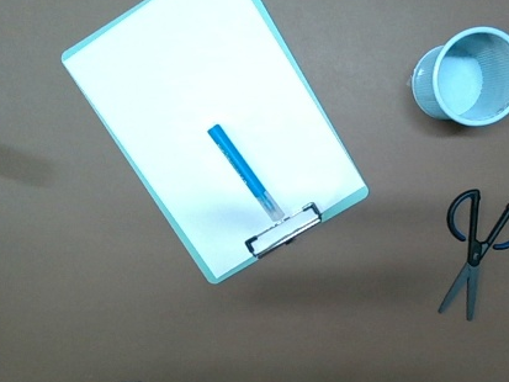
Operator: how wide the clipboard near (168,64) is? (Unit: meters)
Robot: 0.220 meters
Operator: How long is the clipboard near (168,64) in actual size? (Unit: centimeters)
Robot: 30.9 centimeters
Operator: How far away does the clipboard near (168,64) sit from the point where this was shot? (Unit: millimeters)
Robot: 527 millimeters
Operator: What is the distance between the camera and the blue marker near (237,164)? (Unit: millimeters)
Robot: 538 millimeters
